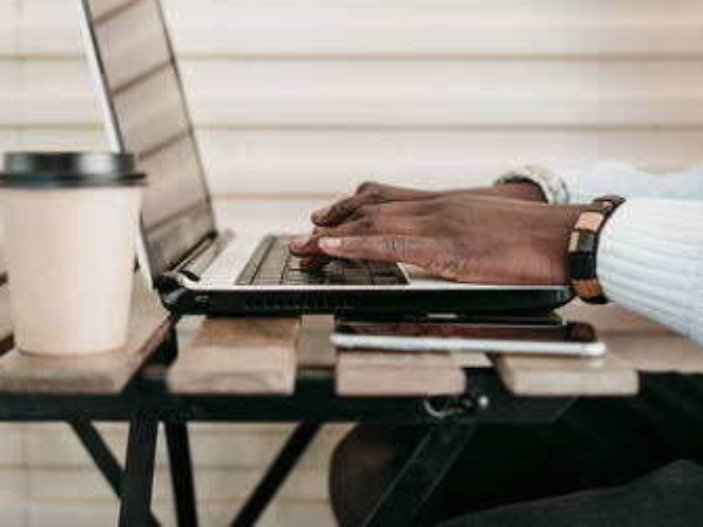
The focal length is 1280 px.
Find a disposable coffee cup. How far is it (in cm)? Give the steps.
Location: (70, 248)
Opposite edges: (68, 152), (72, 353)
Apparent span = sqrt((72 - 68)**2 + (353 - 152)**2) = 201 px
True span ~ 10.8 cm
Distance = focal length * true span / apparent span = 1280 * 10.8 / 201 = 68.8 cm
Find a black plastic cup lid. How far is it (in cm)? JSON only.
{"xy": [68, 171], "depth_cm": 67.3}
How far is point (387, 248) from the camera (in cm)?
81.5
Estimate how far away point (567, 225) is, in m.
0.840
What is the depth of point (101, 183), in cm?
67.7
